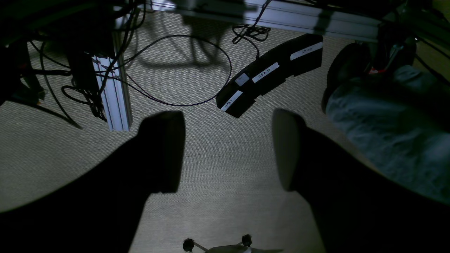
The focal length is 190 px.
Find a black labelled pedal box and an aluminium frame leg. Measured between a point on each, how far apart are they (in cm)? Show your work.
Black labelled pedal box: at (271, 74), depth ≈ 69.5 cm
Aluminium frame leg: at (114, 95), depth ≈ 64.3 cm
Offset in the image plane ≈ 54.3 cm
Depth offset = 69.5 - 64.3 = 5.2 cm
Total distance = √(offset in the image plane² + depth offset²) = √(54.3² + 5.2²) = 54.5 cm
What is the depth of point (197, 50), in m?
0.677
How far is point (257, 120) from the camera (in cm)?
87.8
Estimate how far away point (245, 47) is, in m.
0.695
